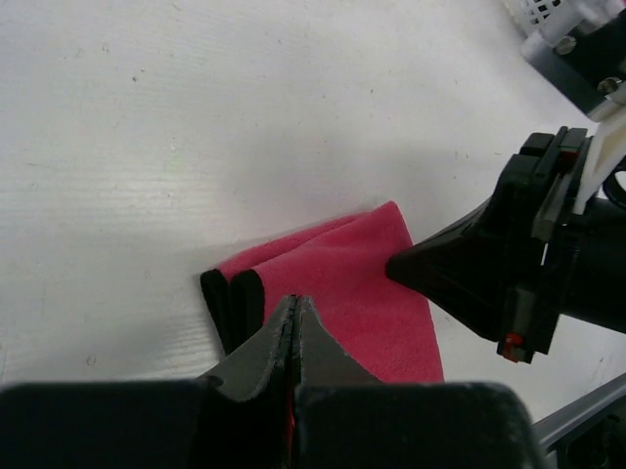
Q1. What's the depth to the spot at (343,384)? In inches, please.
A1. 2.7 in.

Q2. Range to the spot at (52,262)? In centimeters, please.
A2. Approximately 17.5 cm.

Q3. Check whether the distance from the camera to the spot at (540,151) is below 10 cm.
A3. no

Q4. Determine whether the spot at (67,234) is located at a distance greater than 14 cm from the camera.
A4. yes

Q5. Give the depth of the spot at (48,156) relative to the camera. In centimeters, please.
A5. 17.6 cm or so.

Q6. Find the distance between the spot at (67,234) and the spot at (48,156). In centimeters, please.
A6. 3.7 cm or so.

